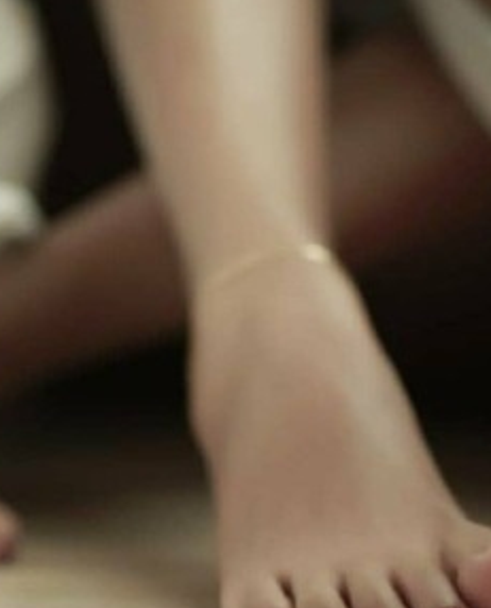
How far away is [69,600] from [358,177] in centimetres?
32

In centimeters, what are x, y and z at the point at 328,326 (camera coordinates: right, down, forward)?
(3, 1, 66)

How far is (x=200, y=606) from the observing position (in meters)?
0.63

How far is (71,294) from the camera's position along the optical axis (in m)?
0.87

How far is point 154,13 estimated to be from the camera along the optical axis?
0.75 metres

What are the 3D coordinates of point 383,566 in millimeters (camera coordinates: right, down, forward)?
(46, 87, 558)

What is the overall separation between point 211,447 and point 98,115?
0.48 m

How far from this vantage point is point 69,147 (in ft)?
3.68

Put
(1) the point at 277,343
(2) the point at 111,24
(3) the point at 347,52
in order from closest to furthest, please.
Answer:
1. (1) the point at 277,343
2. (2) the point at 111,24
3. (3) the point at 347,52

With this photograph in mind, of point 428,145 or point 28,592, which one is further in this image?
point 428,145

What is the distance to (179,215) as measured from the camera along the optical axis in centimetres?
72

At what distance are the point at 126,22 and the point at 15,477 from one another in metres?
0.32

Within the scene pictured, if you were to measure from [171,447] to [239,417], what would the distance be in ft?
1.49

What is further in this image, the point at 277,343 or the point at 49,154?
the point at 49,154

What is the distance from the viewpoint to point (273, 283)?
2.22ft

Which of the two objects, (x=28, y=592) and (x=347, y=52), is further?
(x=347, y=52)

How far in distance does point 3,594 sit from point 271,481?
4.9 inches

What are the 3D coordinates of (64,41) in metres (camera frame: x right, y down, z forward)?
(-0.11, -0.17, 1.08)

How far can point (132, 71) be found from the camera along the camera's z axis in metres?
0.76

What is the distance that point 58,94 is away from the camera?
43.4 inches

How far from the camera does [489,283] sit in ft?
3.51

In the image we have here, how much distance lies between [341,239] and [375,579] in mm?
362

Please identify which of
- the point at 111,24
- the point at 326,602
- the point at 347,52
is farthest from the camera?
the point at 347,52
